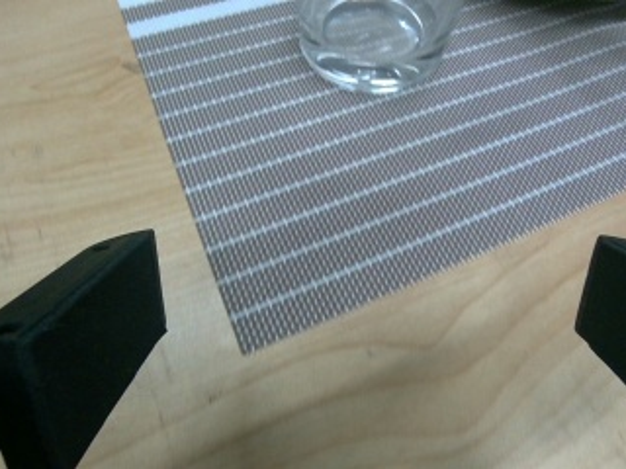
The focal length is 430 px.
**Question:** Estimate the distance from the camera to the point at <390, 245>. Report lengths in meters. Reply in plain English.
**Answer:** Estimated at 0.146 m.

**Question:** Point to the mat. (Use "can't see it" if it's out of view.)
**Answer:** <317, 169>

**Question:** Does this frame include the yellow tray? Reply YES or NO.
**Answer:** NO

